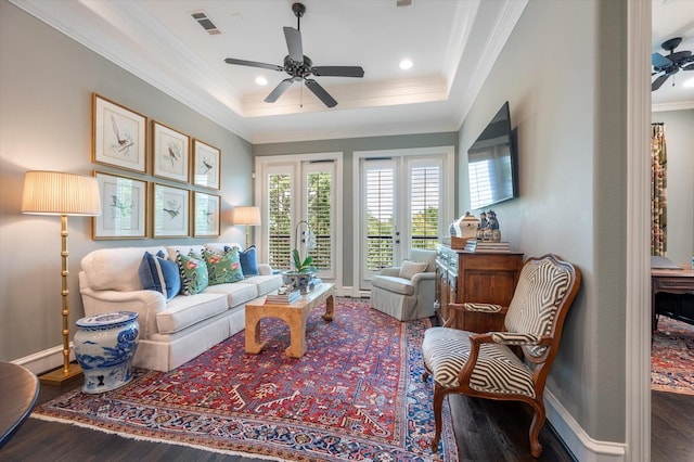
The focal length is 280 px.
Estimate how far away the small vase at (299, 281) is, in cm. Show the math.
Opposite edges: (282, 283), (316, 283)
Actual span ≈ 36.4 cm
Span in the image = 316 - 282 = 34 px
Distance from the camera = focal length * actual span / span in the image = 280 * 36.4 / 34 = 299.8 cm
